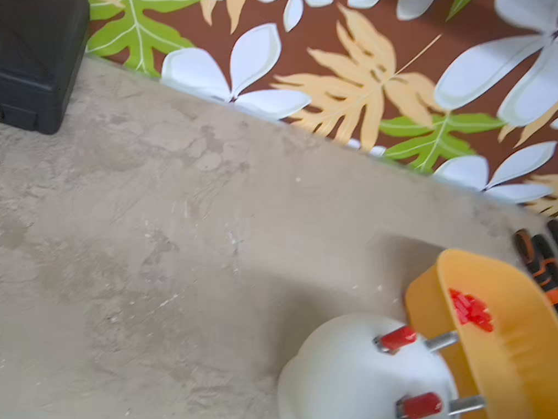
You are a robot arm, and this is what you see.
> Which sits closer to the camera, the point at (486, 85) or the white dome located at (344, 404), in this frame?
Comparing how far the point at (486, 85) and the white dome located at (344, 404) are from the camera, the nearer is the white dome located at (344, 404).
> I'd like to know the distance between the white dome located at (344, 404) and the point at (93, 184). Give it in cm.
The distance separating the white dome located at (344, 404) and the point at (93, 184) is roughly 29.7 cm.
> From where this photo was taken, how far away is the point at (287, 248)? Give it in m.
The range from the camera to the point at (287, 248) is 0.444 m.
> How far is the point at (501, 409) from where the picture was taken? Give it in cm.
Seen from the camera, the point at (501, 409) lies at a depth of 46.1 cm.
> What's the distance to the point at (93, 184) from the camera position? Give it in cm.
The point at (93, 184) is at a depth of 35.9 cm.
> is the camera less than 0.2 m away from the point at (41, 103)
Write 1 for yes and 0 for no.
0
